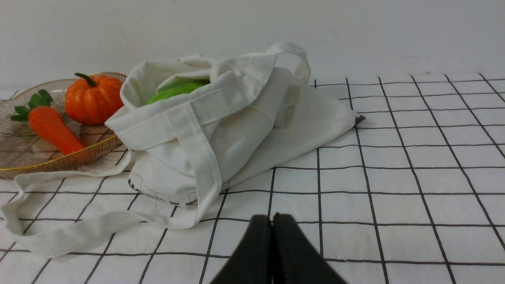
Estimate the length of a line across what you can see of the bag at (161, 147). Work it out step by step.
Real size ≈ 37.2 cm
Edge pixels: (15, 239), (306, 58)
Size in the image = √((306 − 15)² + (239 − 58)²) = 343 px
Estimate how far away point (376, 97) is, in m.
0.505
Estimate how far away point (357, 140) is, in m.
0.425
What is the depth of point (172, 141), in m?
0.337
